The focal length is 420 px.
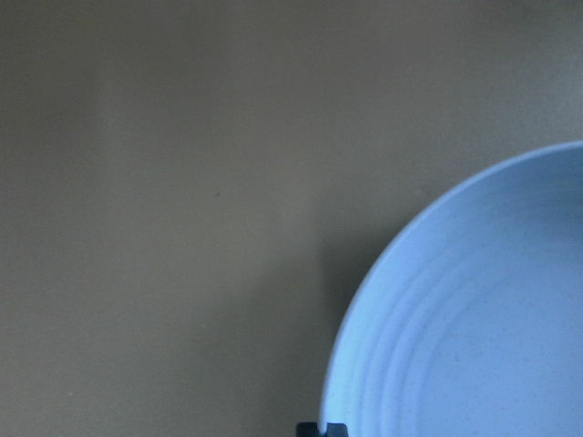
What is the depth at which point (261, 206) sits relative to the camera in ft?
0.611

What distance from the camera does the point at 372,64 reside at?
7.43 inches

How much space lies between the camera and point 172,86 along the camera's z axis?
0.188m

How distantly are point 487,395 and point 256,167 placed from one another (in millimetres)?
138

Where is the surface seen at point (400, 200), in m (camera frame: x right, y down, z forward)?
(0.048, -0.009, 0.187)

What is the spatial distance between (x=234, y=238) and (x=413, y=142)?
9.0 cm

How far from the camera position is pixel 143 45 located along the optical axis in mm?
189

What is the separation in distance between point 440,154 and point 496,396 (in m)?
0.105

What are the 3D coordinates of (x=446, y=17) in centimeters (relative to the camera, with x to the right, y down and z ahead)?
(6.9, -9.1, 18.9)

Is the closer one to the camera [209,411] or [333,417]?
[333,417]

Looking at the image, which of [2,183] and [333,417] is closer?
[333,417]

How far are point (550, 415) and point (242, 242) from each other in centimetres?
14.8

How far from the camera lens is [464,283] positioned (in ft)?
0.584

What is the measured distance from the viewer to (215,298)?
18.5 centimetres

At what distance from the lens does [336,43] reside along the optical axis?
18.9 centimetres

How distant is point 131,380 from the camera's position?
18.3 cm

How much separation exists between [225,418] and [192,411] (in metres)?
0.015

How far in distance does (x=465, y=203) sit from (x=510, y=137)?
46 mm

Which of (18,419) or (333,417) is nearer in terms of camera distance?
(333,417)

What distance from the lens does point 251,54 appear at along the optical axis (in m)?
0.189

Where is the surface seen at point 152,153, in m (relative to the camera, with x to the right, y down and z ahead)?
(-0.061, -0.030, 0.187)
